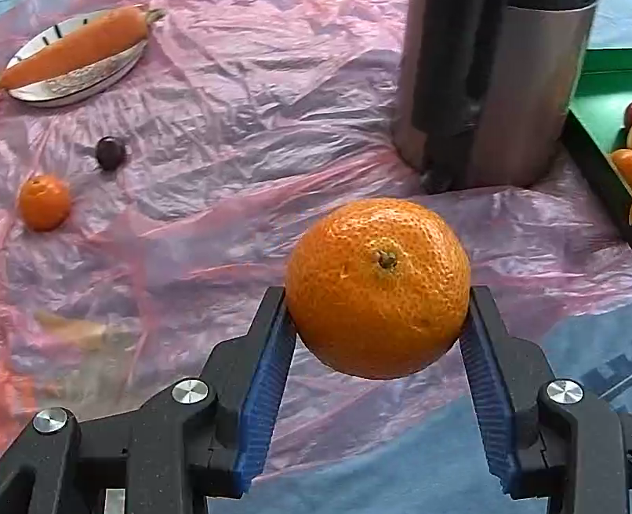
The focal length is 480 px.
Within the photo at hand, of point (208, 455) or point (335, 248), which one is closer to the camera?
point (208, 455)

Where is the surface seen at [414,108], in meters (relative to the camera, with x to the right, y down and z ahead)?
(0.054, -0.081, 0.253)

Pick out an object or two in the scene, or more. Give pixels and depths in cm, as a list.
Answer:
- crumpled pink plastic sheet (230, 85): 41.8 cm
- dark round plum (111, 152): 37.5 cm
- large round pebbly-skinned orange (377, 286): 9.9 cm
- small orange mandarin (44, 202): 33.4 cm

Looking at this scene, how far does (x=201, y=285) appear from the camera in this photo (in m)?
0.314

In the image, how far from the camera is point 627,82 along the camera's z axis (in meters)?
0.413

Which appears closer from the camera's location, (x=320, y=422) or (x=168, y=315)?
(x=320, y=422)

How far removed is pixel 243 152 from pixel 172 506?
13.45 inches

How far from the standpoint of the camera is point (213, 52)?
45.7cm

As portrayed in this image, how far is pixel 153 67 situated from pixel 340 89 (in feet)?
0.692

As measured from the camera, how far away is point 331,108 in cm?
40.1

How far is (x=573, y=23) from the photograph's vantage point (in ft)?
0.786

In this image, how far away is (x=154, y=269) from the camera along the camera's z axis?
1.052 ft

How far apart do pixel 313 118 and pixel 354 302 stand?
1.058 feet

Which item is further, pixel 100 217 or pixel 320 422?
pixel 100 217

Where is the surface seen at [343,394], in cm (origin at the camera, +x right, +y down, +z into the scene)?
(1.4, 7.7, 26.3)

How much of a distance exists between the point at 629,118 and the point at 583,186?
0.098 meters

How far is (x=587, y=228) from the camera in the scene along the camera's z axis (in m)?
0.315

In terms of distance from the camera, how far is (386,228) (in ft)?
0.342
